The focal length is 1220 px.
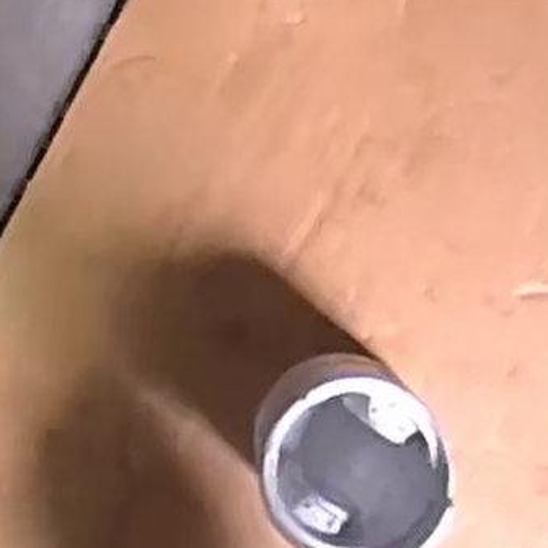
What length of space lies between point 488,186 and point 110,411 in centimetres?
22.4

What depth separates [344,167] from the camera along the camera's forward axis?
62.0cm

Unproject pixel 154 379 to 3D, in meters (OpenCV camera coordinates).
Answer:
(-0.061, 0.053, 0.625)

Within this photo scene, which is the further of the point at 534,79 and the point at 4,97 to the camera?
the point at 534,79

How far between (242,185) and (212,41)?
7.5 centimetres

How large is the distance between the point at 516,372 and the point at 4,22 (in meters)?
0.317

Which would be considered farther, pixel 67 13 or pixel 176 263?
pixel 176 263

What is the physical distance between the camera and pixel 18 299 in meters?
0.615

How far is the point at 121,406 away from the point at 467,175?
0.696ft

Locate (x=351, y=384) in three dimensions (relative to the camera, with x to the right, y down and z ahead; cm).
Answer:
(3.5, 4.9, 55.8)

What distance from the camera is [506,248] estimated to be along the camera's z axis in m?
0.628

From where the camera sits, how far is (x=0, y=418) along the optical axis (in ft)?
2.044

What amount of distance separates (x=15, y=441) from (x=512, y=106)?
1.002 feet

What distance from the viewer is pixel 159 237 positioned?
615 millimetres

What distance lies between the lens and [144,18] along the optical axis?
0.617 metres

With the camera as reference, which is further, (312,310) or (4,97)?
(312,310)

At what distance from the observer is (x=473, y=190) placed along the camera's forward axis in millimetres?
626

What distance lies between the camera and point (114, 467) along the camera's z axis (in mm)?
627

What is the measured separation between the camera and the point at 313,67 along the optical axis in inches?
24.42

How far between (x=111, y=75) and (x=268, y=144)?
3.43 inches

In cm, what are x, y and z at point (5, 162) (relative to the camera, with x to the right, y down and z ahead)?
(-12.9, -5.3, 57.9)
